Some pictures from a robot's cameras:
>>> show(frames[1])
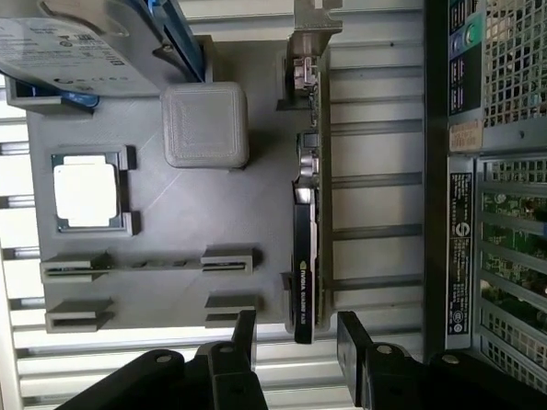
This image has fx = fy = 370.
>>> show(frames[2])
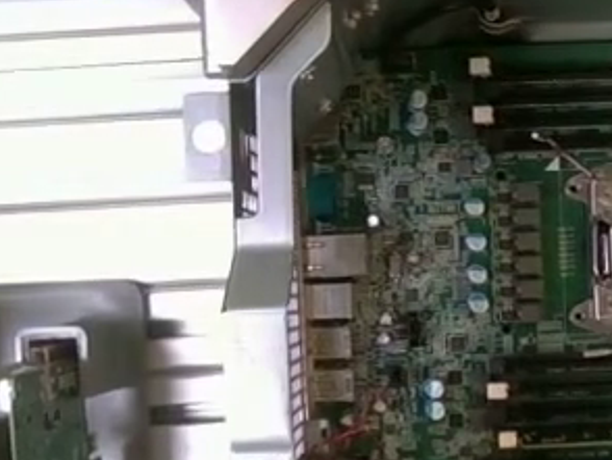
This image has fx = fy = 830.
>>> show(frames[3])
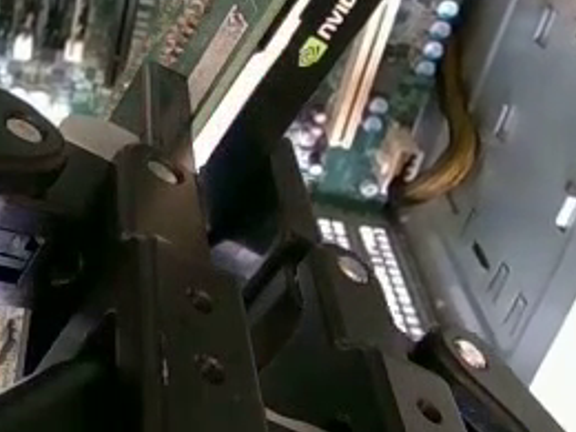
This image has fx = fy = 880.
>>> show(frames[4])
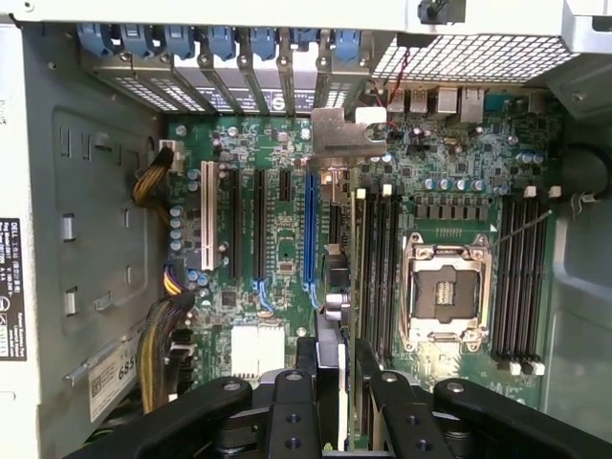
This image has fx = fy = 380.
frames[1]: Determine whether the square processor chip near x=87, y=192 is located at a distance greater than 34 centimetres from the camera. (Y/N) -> N
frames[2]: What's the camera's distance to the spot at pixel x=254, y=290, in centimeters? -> Relative to the camera, the spot at pixel x=254, y=290 sits at a depth of 21.6 centimetres.
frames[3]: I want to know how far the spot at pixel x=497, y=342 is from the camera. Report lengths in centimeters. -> The distance between the lens and the spot at pixel x=497, y=342 is 31.6 centimetres.
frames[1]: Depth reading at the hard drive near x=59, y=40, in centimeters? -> The range from the camera to the hard drive near x=59, y=40 is 15.7 centimetres.
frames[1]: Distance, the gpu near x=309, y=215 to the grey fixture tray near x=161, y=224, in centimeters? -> The segment joining the gpu near x=309, y=215 and the grey fixture tray near x=161, y=224 has a length of 12.5 centimetres.
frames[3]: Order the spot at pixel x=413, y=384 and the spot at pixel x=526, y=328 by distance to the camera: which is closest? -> Measured from the camera, the closer of the spot at pixel x=413, y=384 and the spot at pixel x=526, y=328 is the spot at pixel x=413, y=384.
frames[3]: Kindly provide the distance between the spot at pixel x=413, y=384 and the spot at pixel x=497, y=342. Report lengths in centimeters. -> The real-world distance between the spot at pixel x=413, y=384 and the spot at pixel x=497, y=342 is approximately 22.7 centimetres.
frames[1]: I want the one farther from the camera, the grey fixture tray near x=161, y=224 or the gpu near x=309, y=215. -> As for the grey fixture tray near x=161, y=224 and the gpu near x=309, y=215, the farther away is the grey fixture tray.
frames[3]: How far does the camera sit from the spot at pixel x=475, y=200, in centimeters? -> The camera depth at the spot at pixel x=475, y=200 is 34.8 centimetres.
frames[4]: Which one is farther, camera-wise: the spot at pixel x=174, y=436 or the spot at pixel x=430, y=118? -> Looking at the spot at pixel x=174, y=436 and the spot at pixel x=430, y=118, the one further back is the spot at pixel x=430, y=118.
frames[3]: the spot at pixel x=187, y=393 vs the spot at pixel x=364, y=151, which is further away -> Measured from the camera, the farther of the spot at pixel x=187, y=393 and the spot at pixel x=364, y=151 is the spot at pixel x=364, y=151.
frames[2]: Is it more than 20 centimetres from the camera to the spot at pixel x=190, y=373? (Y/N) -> Y
